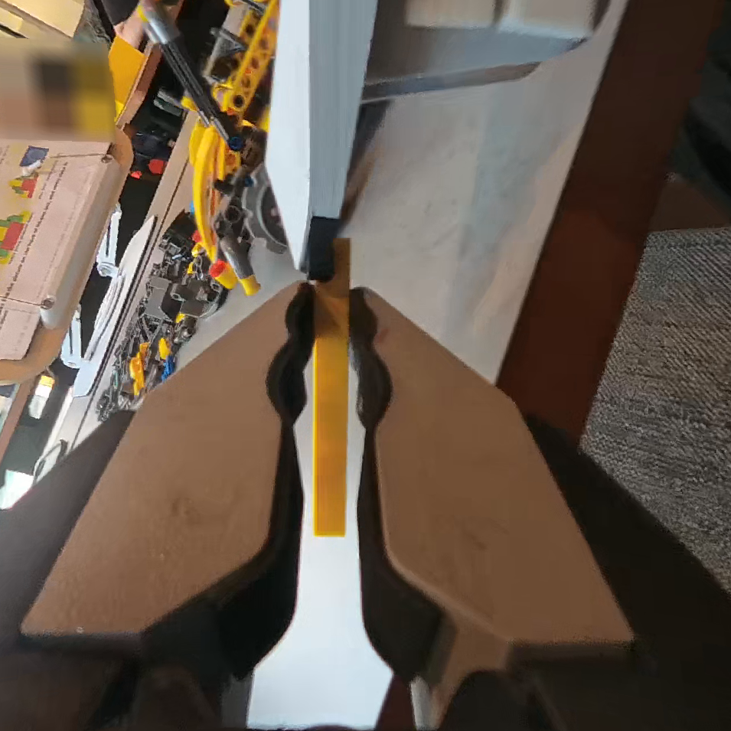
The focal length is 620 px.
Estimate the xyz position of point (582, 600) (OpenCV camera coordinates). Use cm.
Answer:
(2.4, 2.6, 7.0)

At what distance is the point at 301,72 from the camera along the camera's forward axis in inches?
4.17

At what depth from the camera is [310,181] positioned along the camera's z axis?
0.116m

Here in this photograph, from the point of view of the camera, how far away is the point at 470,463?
0.286ft

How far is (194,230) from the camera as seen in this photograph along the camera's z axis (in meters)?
0.435

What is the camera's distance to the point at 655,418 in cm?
87.8

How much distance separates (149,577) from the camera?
69 millimetres

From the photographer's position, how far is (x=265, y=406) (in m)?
0.095

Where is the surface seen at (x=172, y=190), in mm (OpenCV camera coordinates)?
(-219, -198, 676)

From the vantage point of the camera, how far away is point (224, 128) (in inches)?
9.77

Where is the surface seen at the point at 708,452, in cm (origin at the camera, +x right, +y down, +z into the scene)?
(42.8, 10.8, 80.4)

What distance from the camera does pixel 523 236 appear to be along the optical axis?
5.97 inches

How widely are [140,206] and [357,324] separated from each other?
211.2 centimetres
